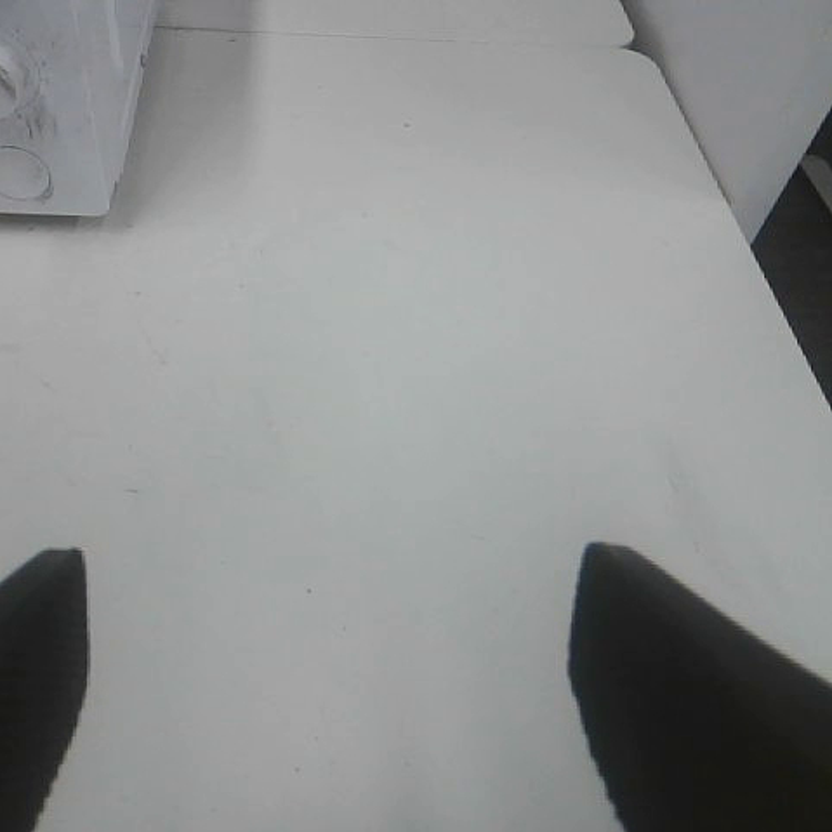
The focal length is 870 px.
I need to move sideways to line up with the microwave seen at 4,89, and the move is 0.15 metres left.
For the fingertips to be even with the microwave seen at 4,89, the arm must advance 0.35 metres.
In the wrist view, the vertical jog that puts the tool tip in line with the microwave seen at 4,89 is 0.05 metres up.
